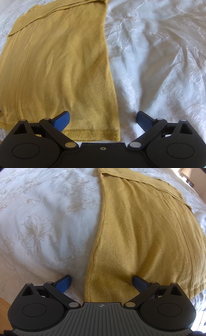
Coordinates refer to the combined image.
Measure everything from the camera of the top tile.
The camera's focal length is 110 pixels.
| closer: the hem seen at (92, 134) or the point at (36, 73) | hem seen at (92, 134) |
| closer: the point at (145, 66) or the point at (185, 111) | point at (185, 111) |
| closer: the point at (195, 104) or the point at (149, 137) | point at (149, 137) |
| depth to the point at (164, 90) (cm) | 12.9 |
